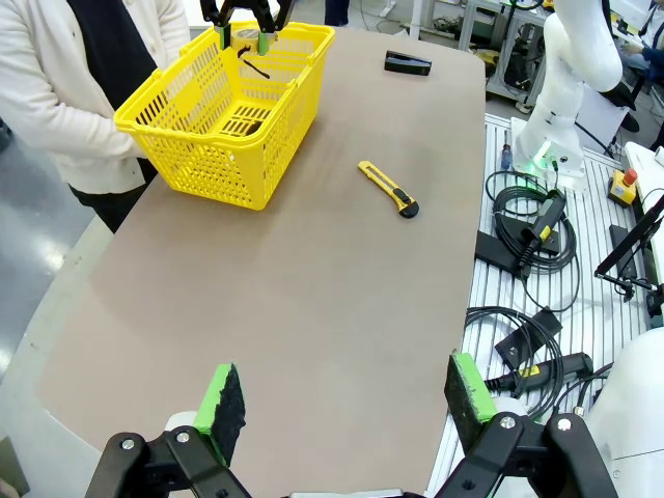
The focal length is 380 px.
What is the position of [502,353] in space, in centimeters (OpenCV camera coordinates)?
(31.6, 18.4, 62.0)

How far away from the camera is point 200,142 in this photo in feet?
1.48

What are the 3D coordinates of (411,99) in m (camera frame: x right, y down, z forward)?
(0.185, -0.348, 0.790)

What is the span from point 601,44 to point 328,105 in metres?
0.60

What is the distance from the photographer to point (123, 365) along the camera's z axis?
1.557 ft

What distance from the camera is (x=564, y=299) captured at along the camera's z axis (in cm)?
68.2

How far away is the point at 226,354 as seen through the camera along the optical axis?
1.605ft

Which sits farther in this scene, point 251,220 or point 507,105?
point 507,105

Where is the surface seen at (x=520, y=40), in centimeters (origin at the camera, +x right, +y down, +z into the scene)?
(145.0, -161.0, 227.8)

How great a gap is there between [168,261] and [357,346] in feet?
1.06

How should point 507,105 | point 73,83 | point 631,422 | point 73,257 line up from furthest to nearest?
1. point 507,105
2. point 73,257
3. point 73,83
4. point 631,422

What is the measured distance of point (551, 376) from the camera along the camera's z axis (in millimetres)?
569

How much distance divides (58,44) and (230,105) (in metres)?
0.40

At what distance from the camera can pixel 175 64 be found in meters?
0.56

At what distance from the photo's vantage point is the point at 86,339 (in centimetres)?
49.1

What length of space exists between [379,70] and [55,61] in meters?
0.73

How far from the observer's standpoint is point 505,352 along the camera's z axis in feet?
2.03

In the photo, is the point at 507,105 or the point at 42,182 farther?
the point at 507,105

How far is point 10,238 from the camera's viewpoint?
1710mm

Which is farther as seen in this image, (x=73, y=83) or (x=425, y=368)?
(x=73, y=83)

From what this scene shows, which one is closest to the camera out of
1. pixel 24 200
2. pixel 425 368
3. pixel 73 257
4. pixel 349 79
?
pixel 425 368

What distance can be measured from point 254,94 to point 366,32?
475mm

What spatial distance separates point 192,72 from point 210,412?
67.0 centimetres
